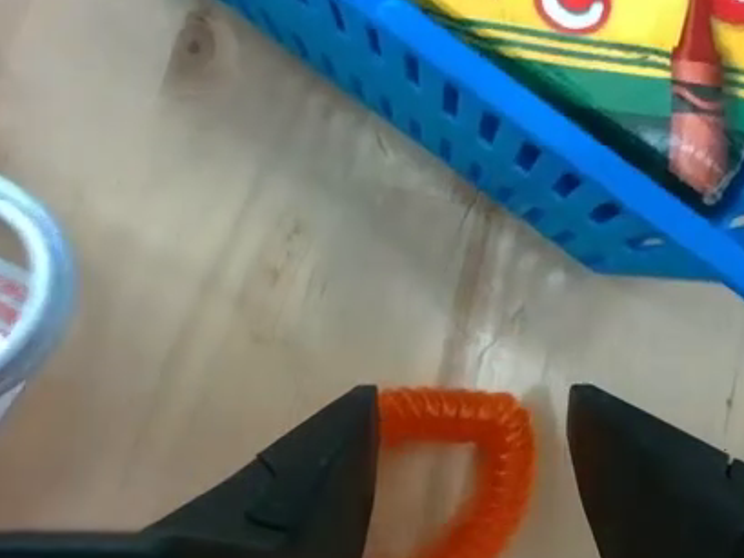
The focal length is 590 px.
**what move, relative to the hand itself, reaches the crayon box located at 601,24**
right: 1.9 centimeters, up: 6.6 centimeters, forward: 0.9 centimeters

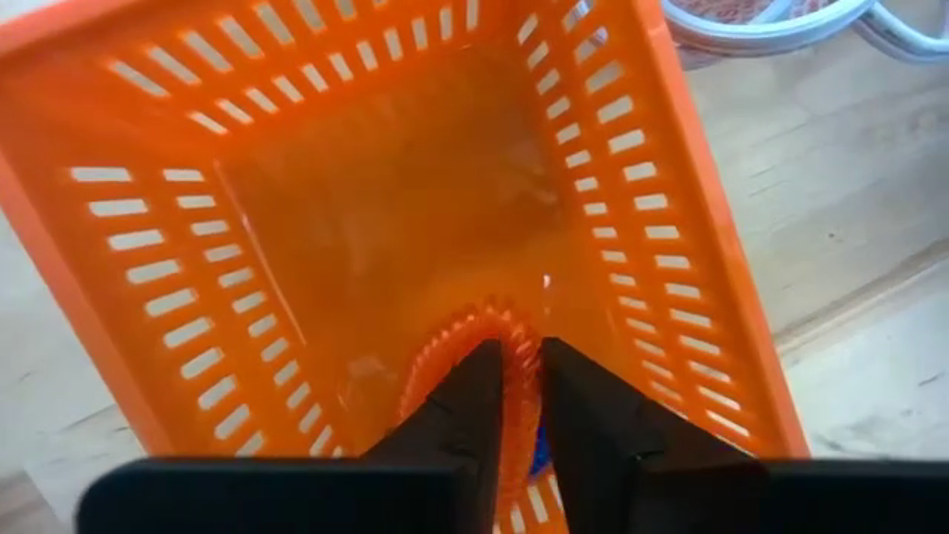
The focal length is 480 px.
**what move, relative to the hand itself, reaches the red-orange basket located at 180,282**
left: 7.4 centimeters, up: 1.9 centimeters, back: 0.2 centimeters

